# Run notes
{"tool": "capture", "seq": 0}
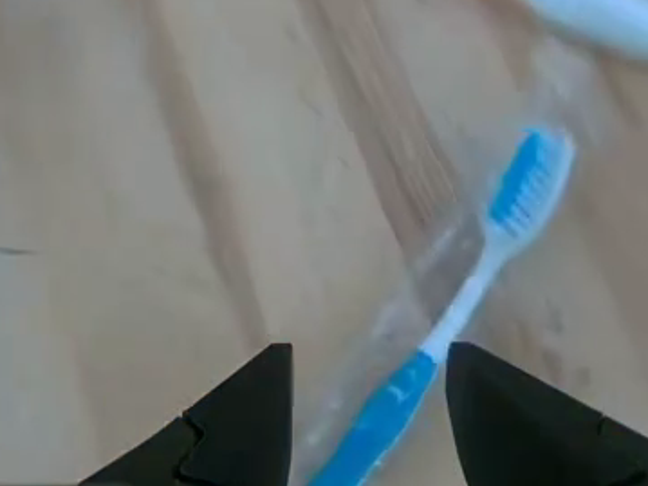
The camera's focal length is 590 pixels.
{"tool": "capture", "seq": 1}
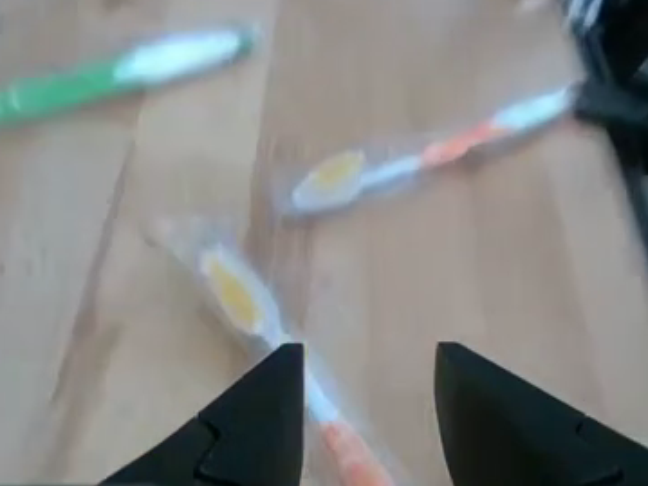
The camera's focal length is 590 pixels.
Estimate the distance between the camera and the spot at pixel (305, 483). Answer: approx. 16.3 centimetres
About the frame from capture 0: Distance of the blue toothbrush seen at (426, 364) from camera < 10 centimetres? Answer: no
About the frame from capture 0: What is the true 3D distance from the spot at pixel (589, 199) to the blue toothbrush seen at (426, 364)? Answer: approx. 6.2 centimetres
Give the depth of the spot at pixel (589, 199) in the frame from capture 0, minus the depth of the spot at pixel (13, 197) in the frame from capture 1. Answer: -2.8 centimetres
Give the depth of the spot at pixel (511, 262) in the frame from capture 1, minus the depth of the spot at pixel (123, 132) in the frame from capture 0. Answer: 7.0 centimetres
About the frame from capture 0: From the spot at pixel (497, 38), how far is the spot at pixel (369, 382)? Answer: approx. 10.1 centimetres
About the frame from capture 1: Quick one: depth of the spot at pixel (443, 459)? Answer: approx. 18.0 centimetres
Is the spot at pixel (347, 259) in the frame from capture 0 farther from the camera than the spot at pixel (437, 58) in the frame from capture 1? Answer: no
